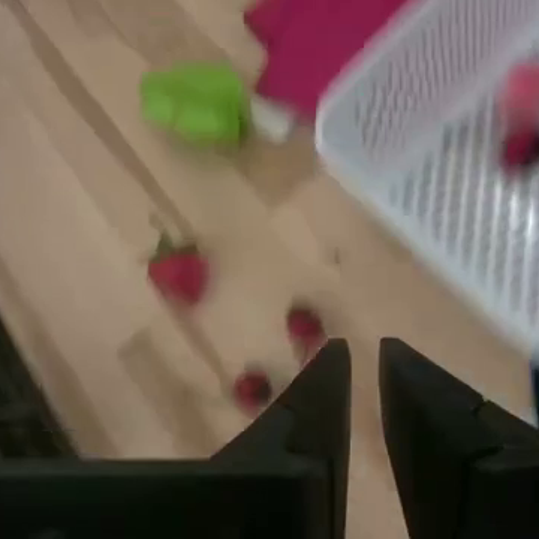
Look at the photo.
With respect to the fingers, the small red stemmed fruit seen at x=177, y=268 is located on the left.
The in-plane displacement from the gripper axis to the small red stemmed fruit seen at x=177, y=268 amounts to 91 millimetres left and 40 millimetres down.
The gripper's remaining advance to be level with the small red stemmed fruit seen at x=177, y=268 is 167 millimetres.
